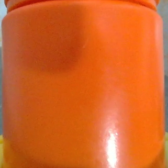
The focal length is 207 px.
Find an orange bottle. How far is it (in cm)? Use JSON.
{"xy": [82, 84], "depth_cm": 4.7}
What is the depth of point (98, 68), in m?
0.05
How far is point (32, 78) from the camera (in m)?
0.05
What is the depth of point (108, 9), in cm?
4.7
